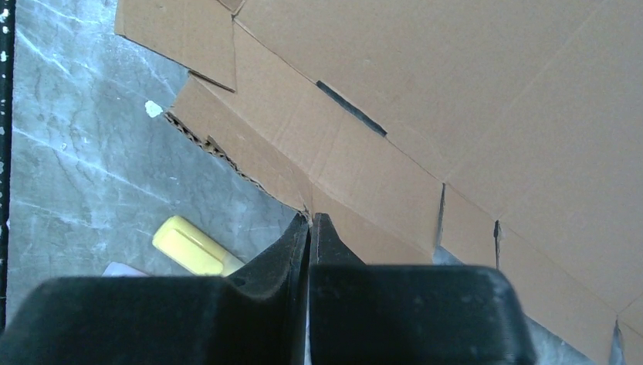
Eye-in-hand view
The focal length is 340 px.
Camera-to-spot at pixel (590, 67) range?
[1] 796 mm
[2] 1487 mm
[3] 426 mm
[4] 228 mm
4
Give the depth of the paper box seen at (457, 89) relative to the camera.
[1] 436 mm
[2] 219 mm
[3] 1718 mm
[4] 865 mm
2
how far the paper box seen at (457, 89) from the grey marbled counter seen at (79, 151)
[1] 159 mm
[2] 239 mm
2
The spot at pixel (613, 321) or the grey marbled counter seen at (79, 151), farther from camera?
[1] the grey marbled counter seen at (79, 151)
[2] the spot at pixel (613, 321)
2
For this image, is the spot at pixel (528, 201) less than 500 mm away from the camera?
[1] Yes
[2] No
1
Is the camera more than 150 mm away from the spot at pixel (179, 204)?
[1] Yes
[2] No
1
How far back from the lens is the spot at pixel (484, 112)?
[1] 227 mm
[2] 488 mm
1
